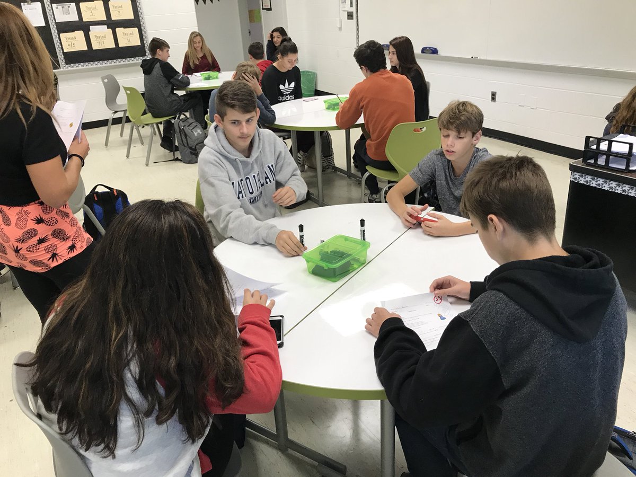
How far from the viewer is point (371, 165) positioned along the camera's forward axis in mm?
3395

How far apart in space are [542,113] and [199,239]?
183 inches

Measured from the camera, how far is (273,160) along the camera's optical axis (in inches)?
87.0

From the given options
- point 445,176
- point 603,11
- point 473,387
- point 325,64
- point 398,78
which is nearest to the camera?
point 473,387

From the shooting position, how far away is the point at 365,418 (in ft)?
6.30

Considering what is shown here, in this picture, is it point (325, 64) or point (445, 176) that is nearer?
point (445, 176)

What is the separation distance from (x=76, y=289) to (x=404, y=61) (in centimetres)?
353

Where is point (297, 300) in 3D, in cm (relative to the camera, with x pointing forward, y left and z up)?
(140, 6, -18)

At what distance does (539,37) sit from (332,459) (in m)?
4.26

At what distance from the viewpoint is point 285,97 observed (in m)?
4.64

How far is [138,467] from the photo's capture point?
939 mm

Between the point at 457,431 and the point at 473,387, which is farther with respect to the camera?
the point at 457,431

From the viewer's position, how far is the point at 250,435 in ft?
6.18

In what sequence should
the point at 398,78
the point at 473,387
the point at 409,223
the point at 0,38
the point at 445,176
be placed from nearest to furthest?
the point at 473,387 → the point at 0,38 → the point at 409,223 → the point at 445,176 → the point at 398,78

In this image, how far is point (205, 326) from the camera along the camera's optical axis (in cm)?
94

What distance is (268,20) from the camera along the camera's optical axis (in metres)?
8.28

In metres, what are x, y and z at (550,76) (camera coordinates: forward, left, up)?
(4.51, -2.15, 1.50)

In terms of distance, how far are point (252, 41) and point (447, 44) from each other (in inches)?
182

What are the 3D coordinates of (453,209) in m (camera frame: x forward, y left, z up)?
(2.23, -0.62, 0.13)

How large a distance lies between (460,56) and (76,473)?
5377 millimetres

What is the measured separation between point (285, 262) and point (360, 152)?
81.9 inches

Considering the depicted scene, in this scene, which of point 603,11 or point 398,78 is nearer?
point 398,78

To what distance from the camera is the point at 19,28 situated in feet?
4.82
